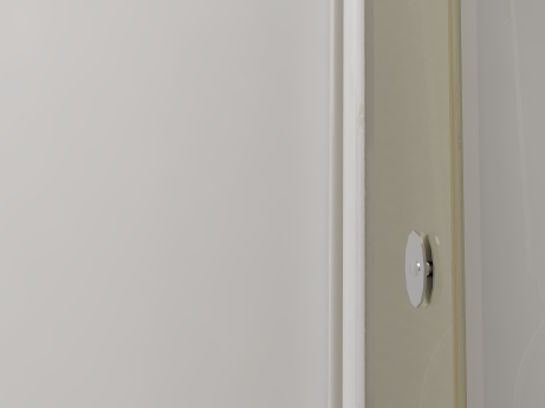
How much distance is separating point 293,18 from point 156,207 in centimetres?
46

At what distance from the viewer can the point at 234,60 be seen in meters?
2.04

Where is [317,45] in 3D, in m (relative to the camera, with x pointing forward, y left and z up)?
(2.06, -0.09, 0.31)

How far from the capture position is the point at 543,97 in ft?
6.88

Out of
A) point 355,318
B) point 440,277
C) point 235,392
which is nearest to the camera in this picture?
point 440,277

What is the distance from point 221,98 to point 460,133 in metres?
0.68

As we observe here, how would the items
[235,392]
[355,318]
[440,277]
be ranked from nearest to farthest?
[440,277], [355,318], [235,392]

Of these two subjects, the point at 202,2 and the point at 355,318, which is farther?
the point at 202,2

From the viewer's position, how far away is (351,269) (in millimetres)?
1655

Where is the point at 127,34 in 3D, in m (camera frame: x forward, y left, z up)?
(2.01, 0.28, 0.32)

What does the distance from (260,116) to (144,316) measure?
44cm

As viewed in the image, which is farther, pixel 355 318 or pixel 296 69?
pixel 296 69

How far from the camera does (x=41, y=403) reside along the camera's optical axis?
1923 millimetres

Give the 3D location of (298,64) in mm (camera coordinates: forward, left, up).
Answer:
(2053, -51, 275)

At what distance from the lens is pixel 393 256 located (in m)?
1.57

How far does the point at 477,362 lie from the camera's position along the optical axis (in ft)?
6.63

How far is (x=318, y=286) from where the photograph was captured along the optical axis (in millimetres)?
2015

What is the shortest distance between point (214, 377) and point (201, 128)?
47 cm

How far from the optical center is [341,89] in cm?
182

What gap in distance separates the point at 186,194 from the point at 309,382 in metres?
0.42

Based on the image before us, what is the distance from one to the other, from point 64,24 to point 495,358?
1046 millimetres

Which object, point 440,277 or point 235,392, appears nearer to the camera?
point 440,277

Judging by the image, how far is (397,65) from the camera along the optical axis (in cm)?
158
